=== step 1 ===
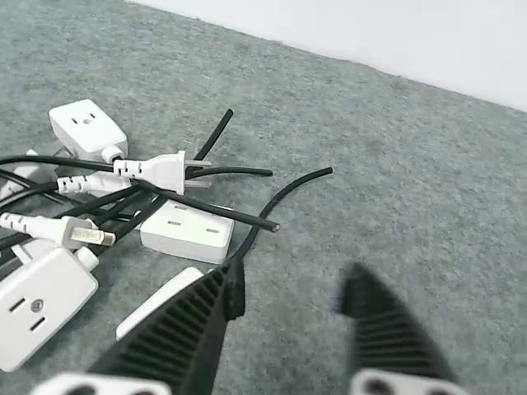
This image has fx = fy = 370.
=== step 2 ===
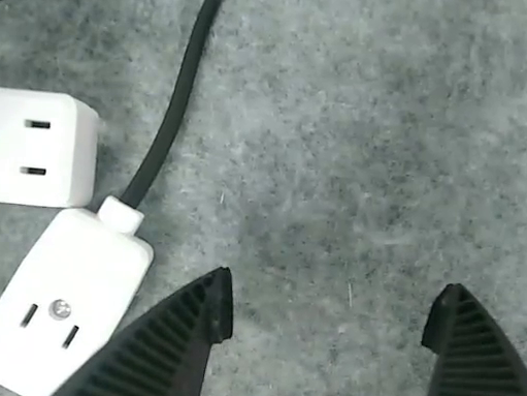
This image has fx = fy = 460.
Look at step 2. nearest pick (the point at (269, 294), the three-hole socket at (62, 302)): the three-hole socket at (62, 302)
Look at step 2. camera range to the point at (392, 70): 15 cm
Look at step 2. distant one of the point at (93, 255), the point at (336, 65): the point at (336, 65)
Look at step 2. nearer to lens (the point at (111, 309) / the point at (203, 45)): the point at (111, 309)
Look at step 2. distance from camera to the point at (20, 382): 12 cm
